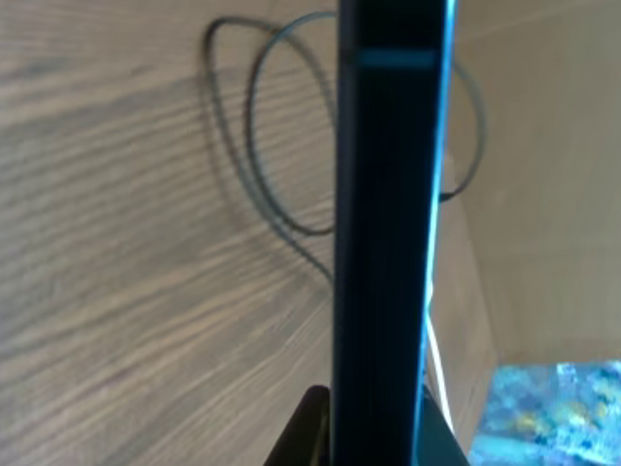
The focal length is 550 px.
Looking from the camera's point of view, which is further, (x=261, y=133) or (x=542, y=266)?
(x=542, y=266)

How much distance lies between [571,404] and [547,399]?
0.042 metres

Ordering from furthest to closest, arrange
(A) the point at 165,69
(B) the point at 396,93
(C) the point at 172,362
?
(A) the point at 165,69
(C) the point at 172,362
(B) the point at 396,93

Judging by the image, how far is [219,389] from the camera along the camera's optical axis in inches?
13.75

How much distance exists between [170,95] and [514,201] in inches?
29.18

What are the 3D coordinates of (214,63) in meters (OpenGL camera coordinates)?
(-0.069, 0.123, -0.399)

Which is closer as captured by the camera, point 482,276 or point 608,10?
point 608,10

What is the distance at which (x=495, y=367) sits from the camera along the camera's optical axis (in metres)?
0.995

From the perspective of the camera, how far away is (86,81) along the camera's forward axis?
29.8 centimetres

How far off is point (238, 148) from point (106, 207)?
13.3 centimetres

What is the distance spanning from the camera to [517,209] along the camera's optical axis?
942 mm

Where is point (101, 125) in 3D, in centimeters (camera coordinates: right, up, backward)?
(-11.2, 5.9, -30.3)

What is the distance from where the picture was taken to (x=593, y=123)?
0.848 metres

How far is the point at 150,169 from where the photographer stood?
0.329 metres

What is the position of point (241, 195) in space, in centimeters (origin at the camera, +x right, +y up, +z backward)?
(-4.9, 2.7, -40.3)

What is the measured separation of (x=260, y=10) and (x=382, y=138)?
0.456 m

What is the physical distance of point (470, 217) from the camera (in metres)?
0.988

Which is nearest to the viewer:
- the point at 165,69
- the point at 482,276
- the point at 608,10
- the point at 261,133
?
the point at 165,69

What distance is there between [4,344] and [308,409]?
20.5 cm

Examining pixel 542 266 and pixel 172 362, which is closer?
pixel 172 362

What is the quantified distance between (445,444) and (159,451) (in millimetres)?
268

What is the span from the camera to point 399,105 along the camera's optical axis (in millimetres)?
49

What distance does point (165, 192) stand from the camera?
13.24 inches
